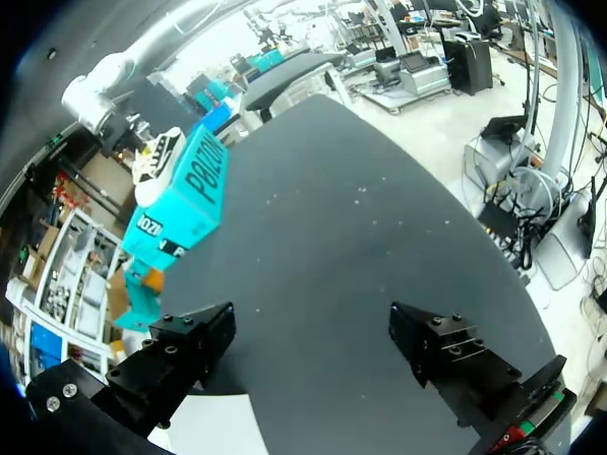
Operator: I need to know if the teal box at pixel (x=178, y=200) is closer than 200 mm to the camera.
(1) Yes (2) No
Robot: 2
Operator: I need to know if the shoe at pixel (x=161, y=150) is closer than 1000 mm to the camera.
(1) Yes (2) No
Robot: 1
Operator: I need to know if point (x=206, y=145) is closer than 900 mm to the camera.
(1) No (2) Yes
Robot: 2
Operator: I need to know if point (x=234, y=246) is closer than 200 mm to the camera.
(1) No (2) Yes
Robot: 1
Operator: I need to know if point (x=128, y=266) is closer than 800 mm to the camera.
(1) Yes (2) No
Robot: 2
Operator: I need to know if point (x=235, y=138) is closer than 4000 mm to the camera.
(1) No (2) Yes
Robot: 2
